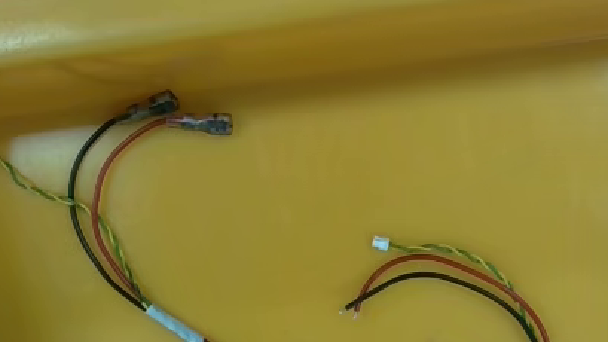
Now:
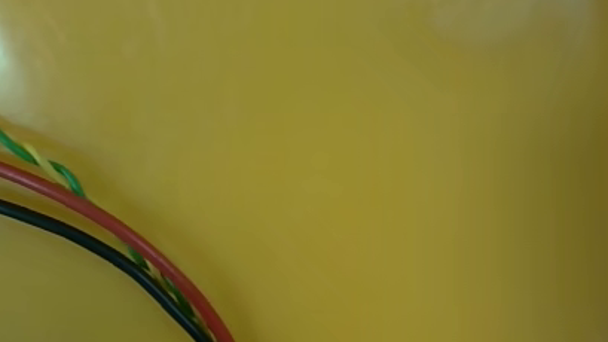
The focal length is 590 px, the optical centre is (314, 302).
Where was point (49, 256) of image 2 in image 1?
[483, 310]
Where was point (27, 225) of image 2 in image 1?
[478, 297]
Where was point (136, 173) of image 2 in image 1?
[525, 284]
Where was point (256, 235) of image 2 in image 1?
[565, 312]
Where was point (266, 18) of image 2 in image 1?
[588, 237]
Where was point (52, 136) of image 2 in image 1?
[498, 267]
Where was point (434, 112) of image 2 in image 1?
out of view
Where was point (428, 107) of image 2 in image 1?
out of view
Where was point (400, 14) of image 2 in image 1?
out of view
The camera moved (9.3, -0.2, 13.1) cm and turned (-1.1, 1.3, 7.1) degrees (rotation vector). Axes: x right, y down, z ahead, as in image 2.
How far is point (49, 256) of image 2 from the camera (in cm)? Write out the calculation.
In image 1: (483, 310)
Lens distortion: small
Corrected for the turn = (483, 310) rotated by (1.1, -1.3, -7.1) degrees = (468, 279)
Disparity in x = 468 - 49 = 419 px
Pixels from centre = 468 - 314 = 154 px
Depth = (focal length × move right - pixels from centre × move ahead) / disparity = (590 × 9.3 - 154 × 13.1) / 419 = (5487 - 2017.4) / 419 = 3469.6 / 419 = 8.3 cm
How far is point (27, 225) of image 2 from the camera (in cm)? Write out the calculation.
In image 1: (478, 297)
Lens distortion: small
Corrected for the turn = (478, 297) rotated by (1.1, -1.3, -7.1) degrees = (461, 266)
Disparity in x = 461 - 27 = 434 px
Pixels from centre = 461 - 314 = 147 px
Depth = (focal length × move right - pixels from centre × move ahead) / disparity = (590 × 9.3 - 147 × 13.1) / 434 = (5487 - 1925.7) / 434 = 3561.3 / 434 = 8.2 cm
